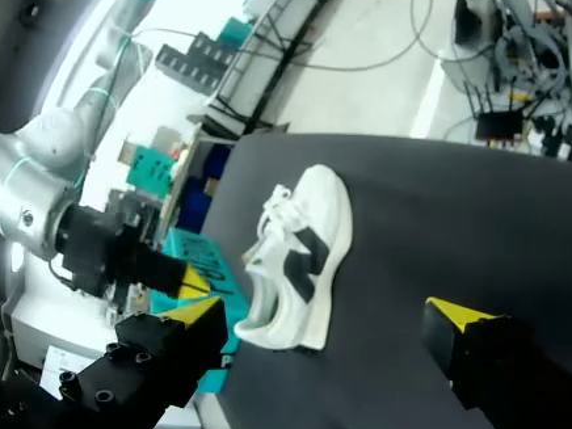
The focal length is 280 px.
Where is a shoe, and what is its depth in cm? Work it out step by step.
Position in the image: (301, 249)
Endpoints: (254, 246), (338, 268)
Size in pixels = √((338 - 254)² + (268 - 246)²) = 87 px
True size ≈ 12.1 cm
Distance from the camera = focal length · true size / size in pixels = 280 · 12.1 / 87 = 38.9 cm
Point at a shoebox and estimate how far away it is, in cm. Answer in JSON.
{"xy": [184, 243], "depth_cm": 70.3}
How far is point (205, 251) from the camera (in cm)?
72.9
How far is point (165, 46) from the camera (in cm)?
210.3
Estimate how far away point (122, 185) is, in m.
2.526
